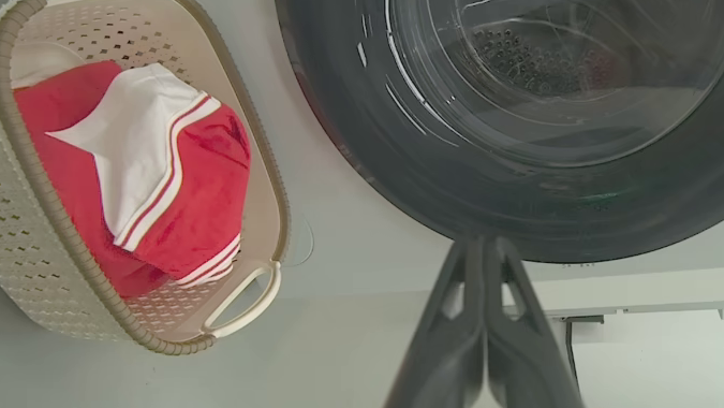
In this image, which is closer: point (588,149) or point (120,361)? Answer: point (588,149)
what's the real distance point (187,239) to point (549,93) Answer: 13.7 inches
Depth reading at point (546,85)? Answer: 18.9 inches
